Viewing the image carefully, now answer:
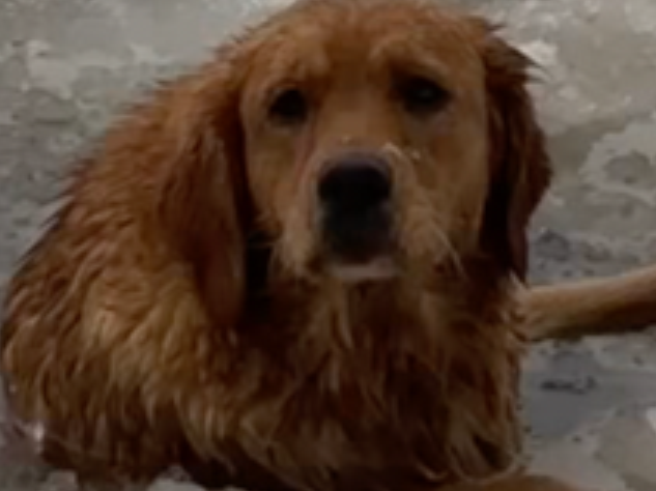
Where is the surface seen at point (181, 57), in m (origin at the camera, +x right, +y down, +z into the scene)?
(-0.32, -0.42, 6.34)

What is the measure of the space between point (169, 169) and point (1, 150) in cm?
128

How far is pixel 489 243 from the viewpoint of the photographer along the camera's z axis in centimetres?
491

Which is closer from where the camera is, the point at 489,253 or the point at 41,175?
the point at 489,253

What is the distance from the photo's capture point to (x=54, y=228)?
5.30 meters

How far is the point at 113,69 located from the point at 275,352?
1.66m

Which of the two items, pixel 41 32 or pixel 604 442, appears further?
pixel 41 32

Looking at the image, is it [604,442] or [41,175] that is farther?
[41,175]

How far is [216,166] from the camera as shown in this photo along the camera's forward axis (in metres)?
4.75

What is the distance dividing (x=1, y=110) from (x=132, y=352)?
136 centimetres

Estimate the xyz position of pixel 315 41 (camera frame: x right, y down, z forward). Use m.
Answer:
(-0.02, -0.33, 4.67)

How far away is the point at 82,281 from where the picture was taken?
16.7 feet

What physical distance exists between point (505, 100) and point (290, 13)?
404 millimetres

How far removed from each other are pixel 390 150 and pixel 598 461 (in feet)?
2.52

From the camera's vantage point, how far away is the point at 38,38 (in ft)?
21.1

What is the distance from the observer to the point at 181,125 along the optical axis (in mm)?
4885

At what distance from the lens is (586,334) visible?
18.0 ft

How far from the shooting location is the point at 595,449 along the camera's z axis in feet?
16.5

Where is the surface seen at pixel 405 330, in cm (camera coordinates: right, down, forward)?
(13, 14, 480)

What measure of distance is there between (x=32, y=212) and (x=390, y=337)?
1.31 metres

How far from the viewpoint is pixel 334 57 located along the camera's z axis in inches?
184
